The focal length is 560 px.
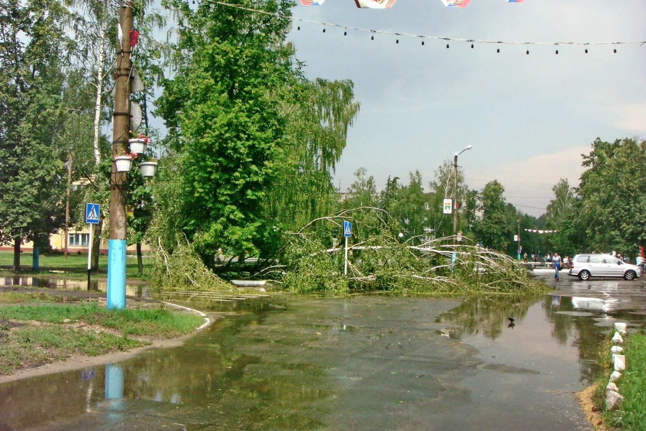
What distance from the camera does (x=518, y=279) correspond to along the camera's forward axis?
2483cm

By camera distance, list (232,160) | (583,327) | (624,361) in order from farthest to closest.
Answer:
(232,160) > (583,327) > (624,361)

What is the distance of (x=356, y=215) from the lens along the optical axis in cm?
2681

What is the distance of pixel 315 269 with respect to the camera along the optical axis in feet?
76.8

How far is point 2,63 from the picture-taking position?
97.2 ft

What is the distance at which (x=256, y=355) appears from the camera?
32.7 feet

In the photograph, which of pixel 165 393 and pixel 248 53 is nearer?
pixel 165 393

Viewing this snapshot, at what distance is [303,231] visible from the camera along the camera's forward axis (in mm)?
27078

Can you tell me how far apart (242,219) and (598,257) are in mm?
28725

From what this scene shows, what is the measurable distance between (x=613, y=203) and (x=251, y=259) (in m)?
41.1

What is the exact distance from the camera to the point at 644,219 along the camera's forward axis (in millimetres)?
53250

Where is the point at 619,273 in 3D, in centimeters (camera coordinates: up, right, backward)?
(-406, 2097, -3972)

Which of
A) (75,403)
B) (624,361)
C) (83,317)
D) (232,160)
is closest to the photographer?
(75,403)

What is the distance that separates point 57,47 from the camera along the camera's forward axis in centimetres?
3038

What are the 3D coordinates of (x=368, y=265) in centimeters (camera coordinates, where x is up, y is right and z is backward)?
(-216, 198, -2442)

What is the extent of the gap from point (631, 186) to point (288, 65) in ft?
139

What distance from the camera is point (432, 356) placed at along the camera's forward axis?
1027 centimetres

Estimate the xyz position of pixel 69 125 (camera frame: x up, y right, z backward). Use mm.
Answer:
(4987, -14107, -31203)

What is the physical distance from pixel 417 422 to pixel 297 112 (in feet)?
97.5

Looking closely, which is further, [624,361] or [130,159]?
[130,159]

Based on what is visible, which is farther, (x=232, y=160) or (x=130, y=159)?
(x=232, y=160)

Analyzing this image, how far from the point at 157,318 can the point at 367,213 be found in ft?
53.6

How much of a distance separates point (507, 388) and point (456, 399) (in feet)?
3.85
